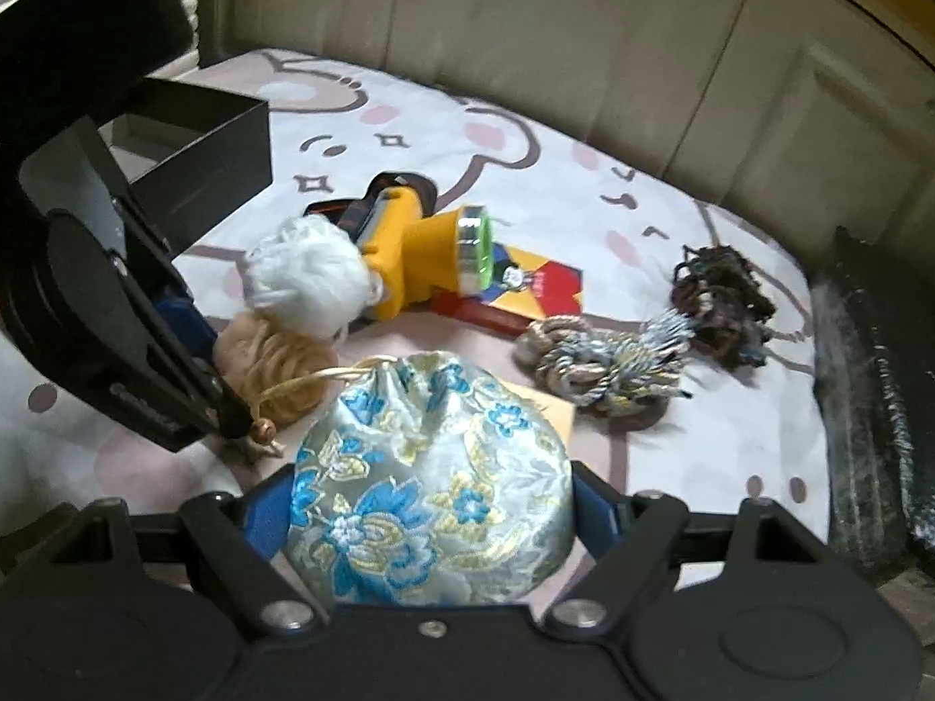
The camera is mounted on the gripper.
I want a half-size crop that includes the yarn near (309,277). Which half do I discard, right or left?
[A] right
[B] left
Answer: A
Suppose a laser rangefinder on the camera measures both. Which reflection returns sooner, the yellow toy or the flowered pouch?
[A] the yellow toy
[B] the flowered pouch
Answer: B
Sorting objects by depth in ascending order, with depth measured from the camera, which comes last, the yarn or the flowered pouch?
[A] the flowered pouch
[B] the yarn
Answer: B
